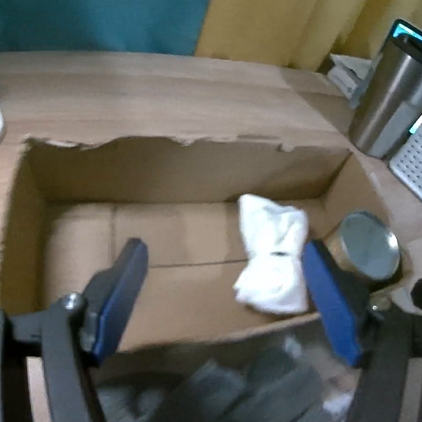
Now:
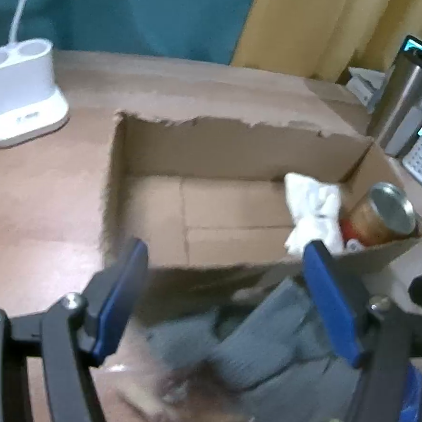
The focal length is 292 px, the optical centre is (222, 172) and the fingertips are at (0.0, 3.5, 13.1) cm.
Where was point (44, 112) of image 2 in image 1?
out of view
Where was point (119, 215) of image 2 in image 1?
[40, 251]
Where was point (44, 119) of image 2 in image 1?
out of view
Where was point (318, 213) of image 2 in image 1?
[277, 250]
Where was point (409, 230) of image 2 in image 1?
[390, 272]
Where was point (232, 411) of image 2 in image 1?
out of view
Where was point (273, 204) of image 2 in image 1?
[225, 232]
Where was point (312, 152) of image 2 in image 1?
[272, 168]
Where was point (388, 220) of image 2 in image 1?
[362, 262]
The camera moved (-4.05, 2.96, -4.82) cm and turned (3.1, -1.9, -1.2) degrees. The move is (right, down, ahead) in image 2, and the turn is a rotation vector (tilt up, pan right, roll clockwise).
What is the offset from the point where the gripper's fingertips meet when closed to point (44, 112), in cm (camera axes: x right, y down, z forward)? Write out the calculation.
Same point in image 1: out of view, so can't triangulate
Depth ≈ 27.1 cm
Right of the camera ≈ -19.4 cm
Down from the camera ≈ -6.5 cm
From the fingertips = (right, down, depth) − fingertips = (-19.4, -6.5, 27.1) − (0.0, 3.5, 13.1) = (-19.4, -10.0, 14.0) cm
Is that point where the fingertips would close? no
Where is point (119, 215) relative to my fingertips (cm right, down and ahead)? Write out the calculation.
Same point in image 1: (40, 251)
Lens distortion: too large to triangulate
Depth ≈ 22.2 cm
Right of the camera ≈ -8.3 cm
Down from the camera ≈ 3.5 cm
From the fingertips = (right, down, depth) − fingertips = (-8.3, 3.5, 22.2) − (0.0, 3.5, 13.1) = (-8.3, 0.0, 9.1) cm
Is that point where the fingertips would close? no
